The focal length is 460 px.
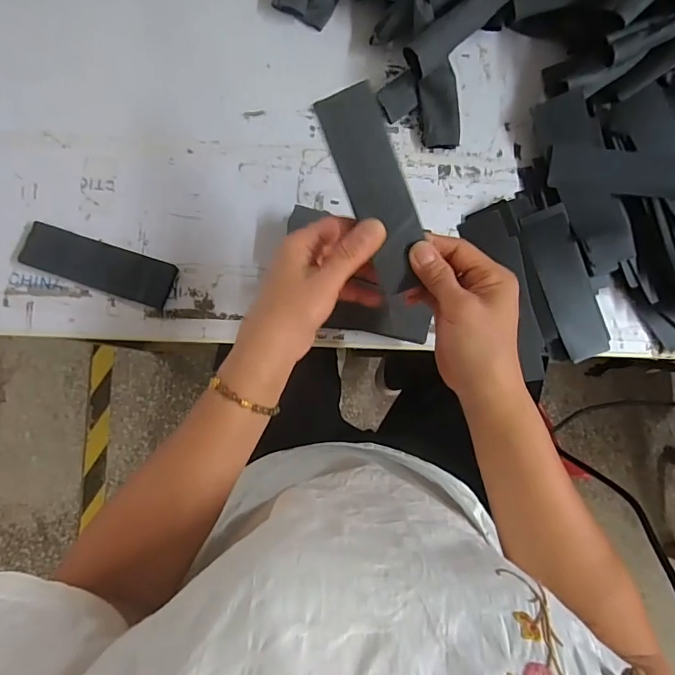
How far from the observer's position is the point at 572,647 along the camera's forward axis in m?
0.21

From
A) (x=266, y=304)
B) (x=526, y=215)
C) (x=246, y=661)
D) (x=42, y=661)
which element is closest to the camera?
(x=246, y=661)

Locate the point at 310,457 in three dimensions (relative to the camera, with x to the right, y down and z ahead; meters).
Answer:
(-0.026, 0.115, 0.444)

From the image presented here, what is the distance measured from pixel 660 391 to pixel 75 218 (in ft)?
4.62

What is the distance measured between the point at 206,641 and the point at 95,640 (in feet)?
0.29

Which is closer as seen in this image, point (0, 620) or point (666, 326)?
point (0, 620)

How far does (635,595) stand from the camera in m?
0.33

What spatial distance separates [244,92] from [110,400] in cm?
97.3

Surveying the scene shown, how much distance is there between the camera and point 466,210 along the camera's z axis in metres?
0.49

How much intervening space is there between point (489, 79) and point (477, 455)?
1.328 feet

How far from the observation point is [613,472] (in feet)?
4.14

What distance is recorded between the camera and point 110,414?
121.0 cm

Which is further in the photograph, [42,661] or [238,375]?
[238,375]

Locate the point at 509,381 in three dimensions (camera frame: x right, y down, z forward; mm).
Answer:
(121, 31, 327)

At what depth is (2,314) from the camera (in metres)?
0.46

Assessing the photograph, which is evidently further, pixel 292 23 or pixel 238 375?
pixel 292 23

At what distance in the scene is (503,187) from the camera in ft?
1.64

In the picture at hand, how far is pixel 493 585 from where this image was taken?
0.23 m

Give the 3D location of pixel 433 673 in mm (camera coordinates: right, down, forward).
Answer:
(42, 146, 201)

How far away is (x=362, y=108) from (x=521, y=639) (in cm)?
32.7

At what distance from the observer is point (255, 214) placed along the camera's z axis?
1.587ft

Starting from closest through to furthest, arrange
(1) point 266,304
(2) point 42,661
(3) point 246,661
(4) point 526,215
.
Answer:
1. (3) point 246,661
2. (2) point 42,661
3. (1) point 266,304
4. (4) point 526,215

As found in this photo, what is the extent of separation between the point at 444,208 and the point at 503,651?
40.3 centimetres
